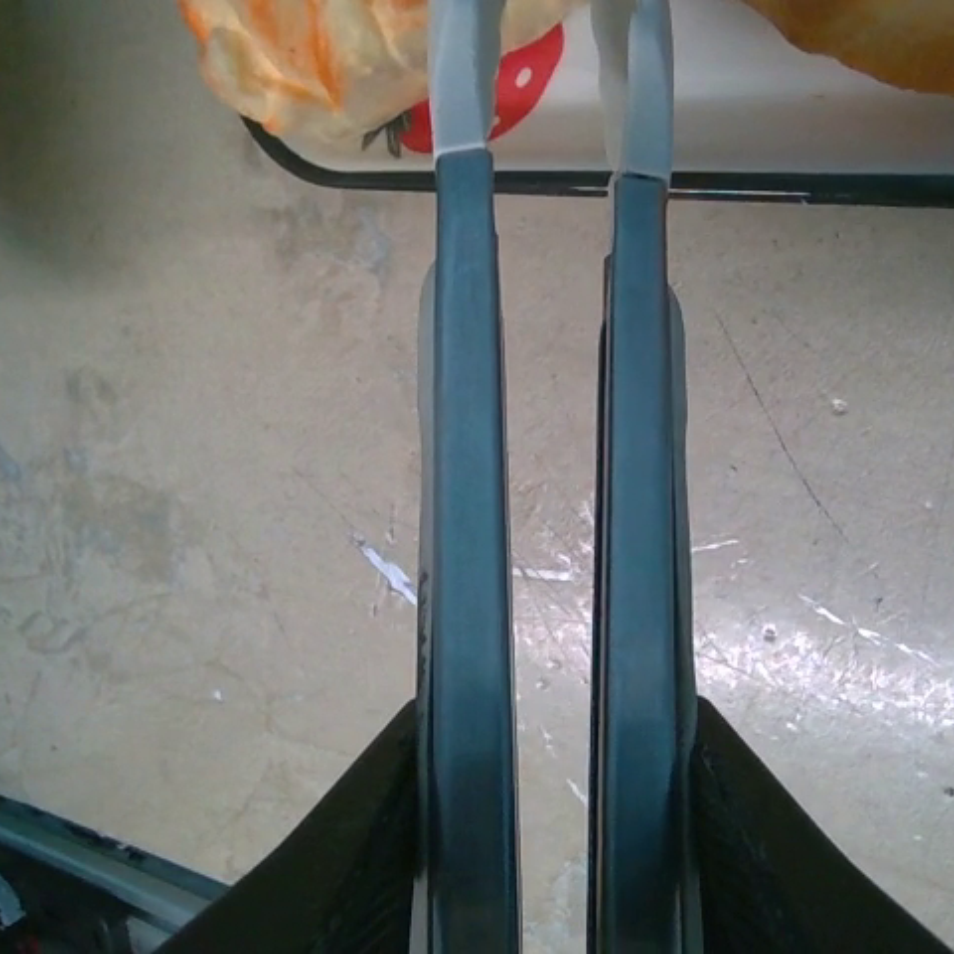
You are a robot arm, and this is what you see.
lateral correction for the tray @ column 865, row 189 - 6 centimeters to the right.
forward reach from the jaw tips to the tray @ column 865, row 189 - 9 centimeters.
